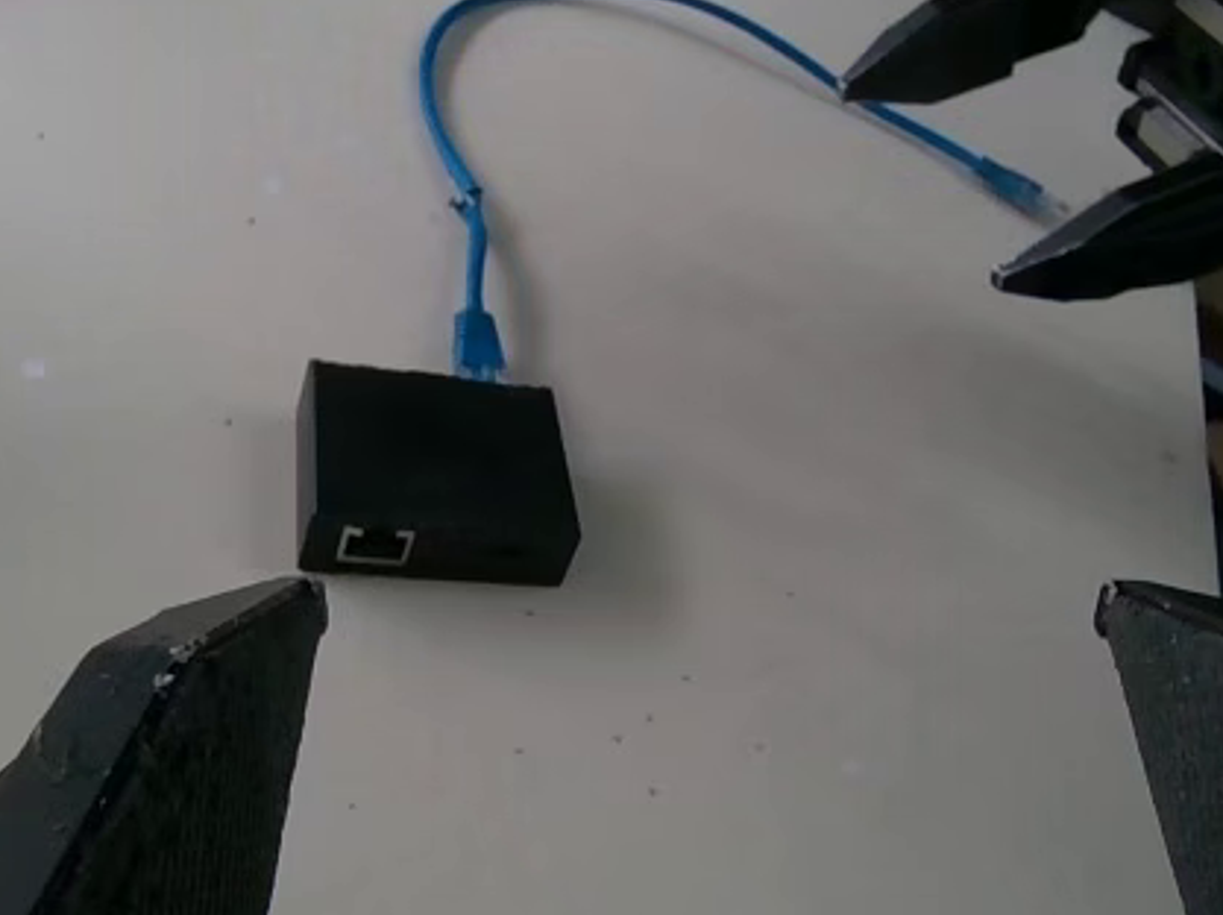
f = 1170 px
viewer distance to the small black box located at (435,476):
0.237 meters.
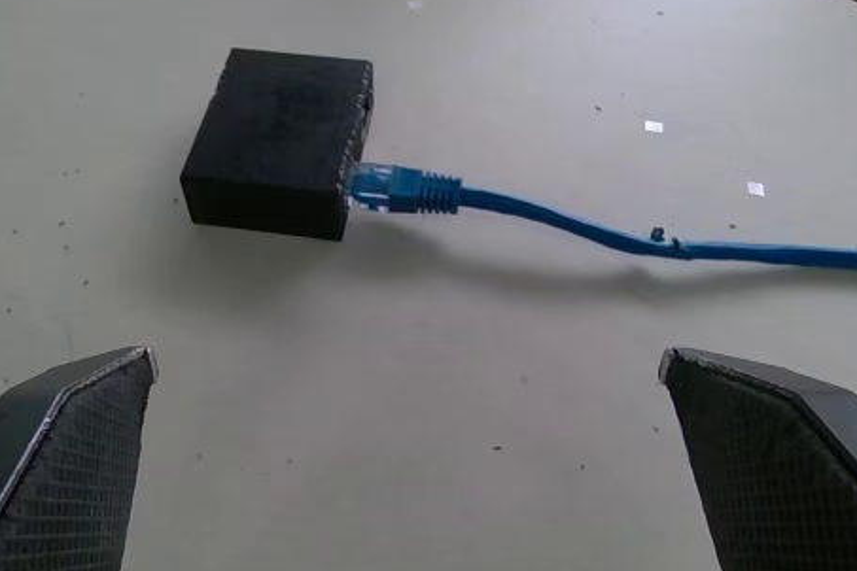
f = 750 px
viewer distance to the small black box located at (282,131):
0.209 meters.
